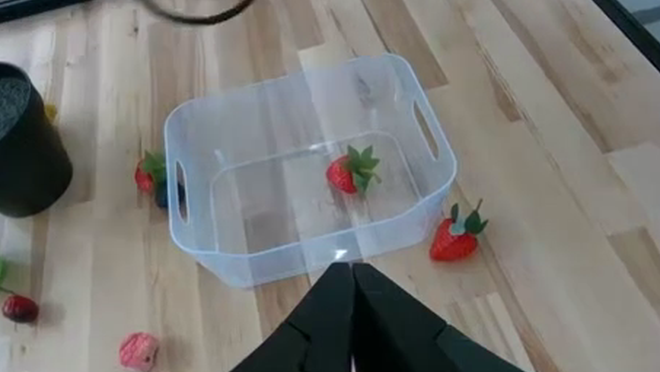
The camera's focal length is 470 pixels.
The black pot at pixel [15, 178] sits 0.38 m from the gripper's fingertips.
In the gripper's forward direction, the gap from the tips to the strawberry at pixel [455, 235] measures 0.22 m.
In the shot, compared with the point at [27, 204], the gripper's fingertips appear lower.
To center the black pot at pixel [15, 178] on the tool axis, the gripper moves 0.26 m left and 0.05 m down.
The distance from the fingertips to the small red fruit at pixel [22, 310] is 0.35 m.
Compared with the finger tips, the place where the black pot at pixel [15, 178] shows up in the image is higher.
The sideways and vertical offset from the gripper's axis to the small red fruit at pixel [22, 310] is 0.24 m left and 0.14 m down.
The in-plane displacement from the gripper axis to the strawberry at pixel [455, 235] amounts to 0.09 m right and 0.08 m down.
